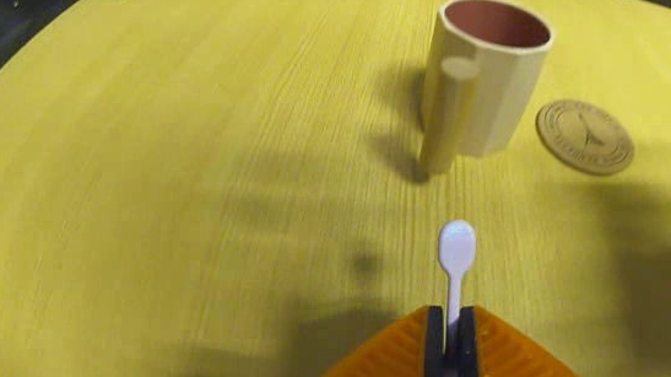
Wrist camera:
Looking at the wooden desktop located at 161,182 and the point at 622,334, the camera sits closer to the point at 622,334.
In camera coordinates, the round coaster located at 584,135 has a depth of 27.0cm.
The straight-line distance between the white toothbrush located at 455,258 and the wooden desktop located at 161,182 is 21.3cm.
